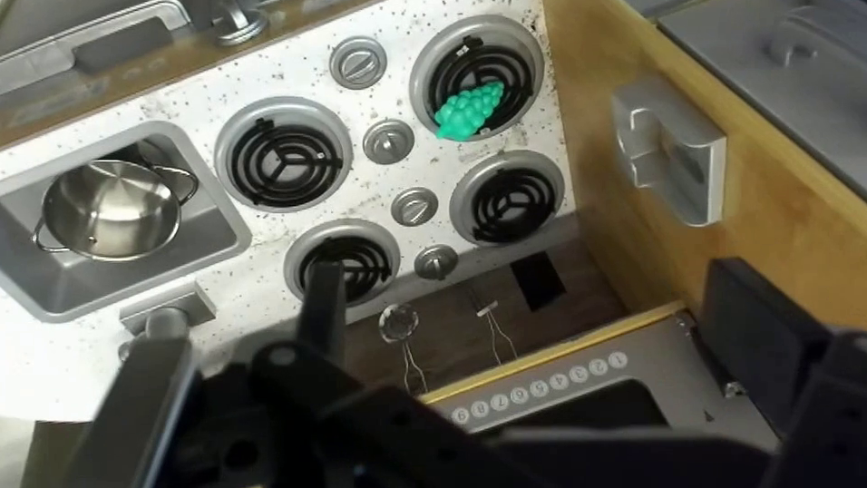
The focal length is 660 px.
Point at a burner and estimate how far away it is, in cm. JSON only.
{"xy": [285, 161], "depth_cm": 65.2}
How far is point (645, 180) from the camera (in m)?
0.454
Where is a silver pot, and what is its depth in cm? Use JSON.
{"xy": [111, 206], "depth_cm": 67.8}
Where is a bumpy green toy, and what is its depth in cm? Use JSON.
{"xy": [470, 106], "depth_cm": 61.1}
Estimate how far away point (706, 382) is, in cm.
50.4
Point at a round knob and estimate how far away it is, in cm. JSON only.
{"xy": [357, 56], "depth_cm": 60.1}
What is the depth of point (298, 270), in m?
0.761
